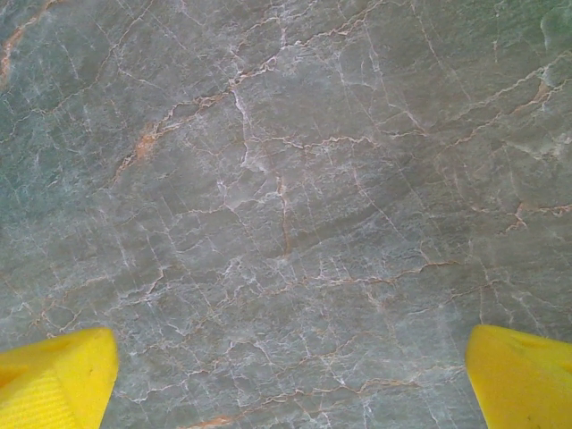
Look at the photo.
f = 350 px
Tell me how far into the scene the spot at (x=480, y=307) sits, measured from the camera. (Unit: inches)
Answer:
6.3 inches.
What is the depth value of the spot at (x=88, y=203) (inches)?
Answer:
Approximately 8.4 inches.
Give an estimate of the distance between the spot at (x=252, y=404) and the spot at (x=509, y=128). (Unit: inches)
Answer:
I'd say 7.6 inches.
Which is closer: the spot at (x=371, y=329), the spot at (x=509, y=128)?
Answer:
The spot at (x=509, y=128), it seems.
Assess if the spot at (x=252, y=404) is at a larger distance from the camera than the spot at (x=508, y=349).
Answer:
yes
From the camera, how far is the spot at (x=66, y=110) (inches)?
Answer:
About 8.3 inches from the camera.
